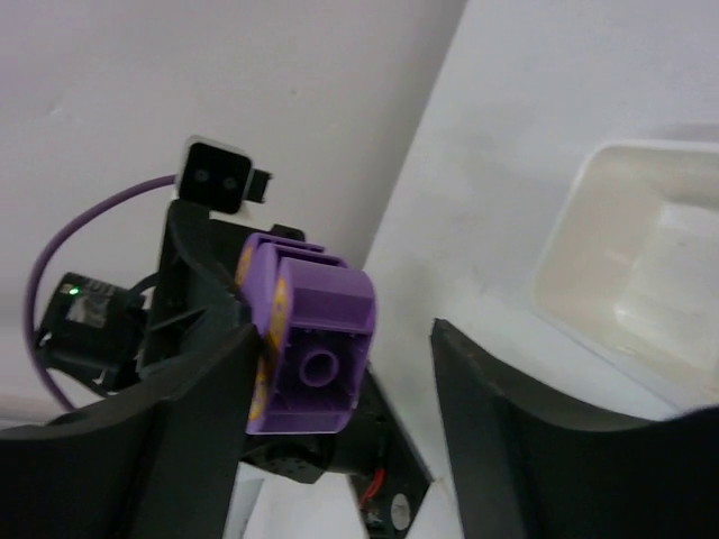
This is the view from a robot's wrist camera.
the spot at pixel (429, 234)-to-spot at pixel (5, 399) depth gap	131 millimeters
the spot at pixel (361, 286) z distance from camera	150 millimeters
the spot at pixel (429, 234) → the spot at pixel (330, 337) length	366 millimeters
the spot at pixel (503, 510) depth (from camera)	78 millimeters
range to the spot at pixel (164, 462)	78 millimeters
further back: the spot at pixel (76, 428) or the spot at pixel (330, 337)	The spot at pixel (330, 337)
